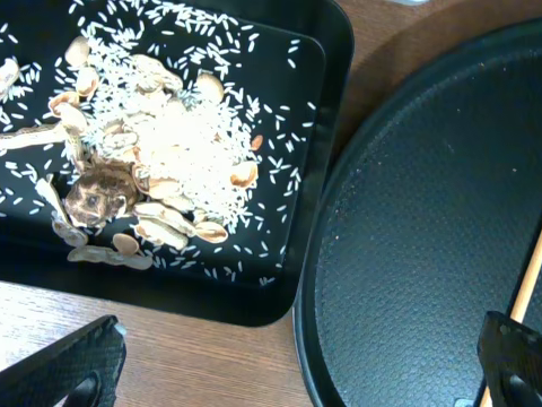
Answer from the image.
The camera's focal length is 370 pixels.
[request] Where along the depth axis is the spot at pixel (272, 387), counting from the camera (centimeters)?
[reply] Around 26.4cm.
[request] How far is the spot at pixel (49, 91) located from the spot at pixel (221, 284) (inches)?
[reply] Around 6.3in.
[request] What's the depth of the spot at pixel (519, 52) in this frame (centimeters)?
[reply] Around 22.0cm.
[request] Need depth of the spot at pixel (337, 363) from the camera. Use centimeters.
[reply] Around 25.7cm.
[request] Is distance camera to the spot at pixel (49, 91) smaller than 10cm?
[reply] No.
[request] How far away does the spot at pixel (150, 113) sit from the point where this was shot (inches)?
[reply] Around 9.1in.
